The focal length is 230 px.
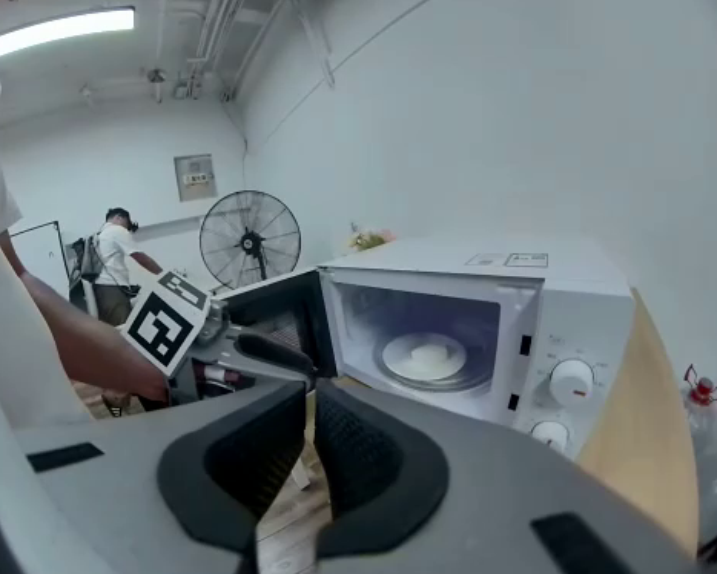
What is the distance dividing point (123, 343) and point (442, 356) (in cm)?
46.9

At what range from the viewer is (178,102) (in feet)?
5.50

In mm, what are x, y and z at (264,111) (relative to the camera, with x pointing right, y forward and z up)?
(-878, 1815, 1771)

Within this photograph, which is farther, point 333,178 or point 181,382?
point 333,178

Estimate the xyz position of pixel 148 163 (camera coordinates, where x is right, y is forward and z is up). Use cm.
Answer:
(-219.8, 162.8, 130.8)

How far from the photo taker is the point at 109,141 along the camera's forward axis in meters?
1.28

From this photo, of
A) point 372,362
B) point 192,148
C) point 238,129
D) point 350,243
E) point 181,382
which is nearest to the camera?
point 181,382

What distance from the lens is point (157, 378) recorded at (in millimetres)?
174

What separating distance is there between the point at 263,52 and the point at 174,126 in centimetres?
130.5

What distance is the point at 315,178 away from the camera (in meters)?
1.64

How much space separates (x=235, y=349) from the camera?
0.718ft

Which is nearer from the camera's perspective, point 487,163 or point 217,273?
point 487,163

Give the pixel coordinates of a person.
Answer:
(111, 250)

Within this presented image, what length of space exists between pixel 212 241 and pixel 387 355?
1.50 meters

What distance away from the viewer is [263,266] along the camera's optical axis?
1644mm

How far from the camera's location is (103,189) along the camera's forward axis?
1.35m

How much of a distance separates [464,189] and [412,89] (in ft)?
1.88

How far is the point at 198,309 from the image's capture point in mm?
182
